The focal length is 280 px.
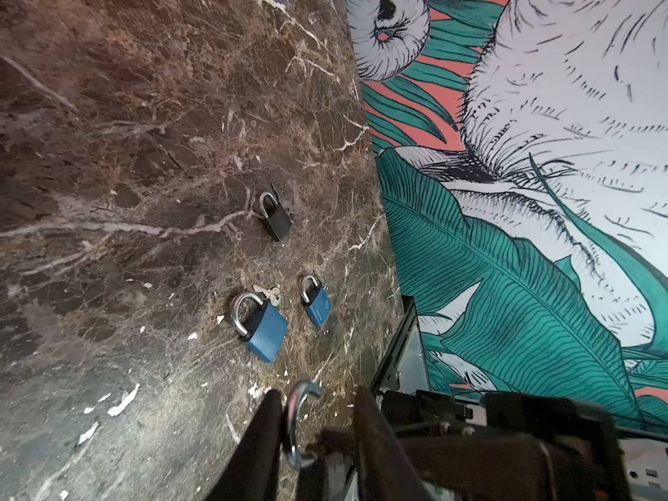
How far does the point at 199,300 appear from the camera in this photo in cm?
23.3

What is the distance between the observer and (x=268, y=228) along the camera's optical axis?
0.998ft

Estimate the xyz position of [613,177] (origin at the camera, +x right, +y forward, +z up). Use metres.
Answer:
(0.474, 0.513, 0.117)

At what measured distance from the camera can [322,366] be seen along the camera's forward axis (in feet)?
1.254

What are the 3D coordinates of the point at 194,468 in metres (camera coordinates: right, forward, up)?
(-0.111, 0.221, -0.162)

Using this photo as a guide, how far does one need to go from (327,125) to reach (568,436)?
42.7 centimetres

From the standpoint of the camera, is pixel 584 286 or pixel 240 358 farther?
pixel 584 286

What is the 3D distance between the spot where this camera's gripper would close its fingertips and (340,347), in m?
0.345

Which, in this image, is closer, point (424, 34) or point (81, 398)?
point (81, 398)

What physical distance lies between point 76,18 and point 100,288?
167mm

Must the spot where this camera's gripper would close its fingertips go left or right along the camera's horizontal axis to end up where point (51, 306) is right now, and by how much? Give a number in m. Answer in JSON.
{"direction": "left", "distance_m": 0.155}

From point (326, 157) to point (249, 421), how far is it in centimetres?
33.9

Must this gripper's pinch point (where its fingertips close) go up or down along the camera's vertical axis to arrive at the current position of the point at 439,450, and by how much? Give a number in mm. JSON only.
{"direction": "down", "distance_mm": 20}

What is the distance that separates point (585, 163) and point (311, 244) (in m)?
0.510

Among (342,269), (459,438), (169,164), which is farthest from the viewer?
(342,269)

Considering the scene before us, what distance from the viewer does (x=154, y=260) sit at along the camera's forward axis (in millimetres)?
202

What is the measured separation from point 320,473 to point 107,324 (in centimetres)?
16.1

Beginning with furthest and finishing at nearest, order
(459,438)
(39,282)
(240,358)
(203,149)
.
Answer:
1. (240,358)
2. (203,149)
3. (39,282)
4. (459,438)

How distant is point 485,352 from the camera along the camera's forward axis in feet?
2.365

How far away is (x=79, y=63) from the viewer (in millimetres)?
168

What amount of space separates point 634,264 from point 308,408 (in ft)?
2.012

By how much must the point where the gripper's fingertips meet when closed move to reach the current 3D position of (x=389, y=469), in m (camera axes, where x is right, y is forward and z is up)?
(0.020, -0.032, 0.004)

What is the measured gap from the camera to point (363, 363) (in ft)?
1.606

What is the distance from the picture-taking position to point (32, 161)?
147 mm

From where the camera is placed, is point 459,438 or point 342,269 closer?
point 459,438

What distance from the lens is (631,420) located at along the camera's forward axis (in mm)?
630

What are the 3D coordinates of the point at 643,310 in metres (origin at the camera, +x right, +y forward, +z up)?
(0.558, 0.557, -0.101)
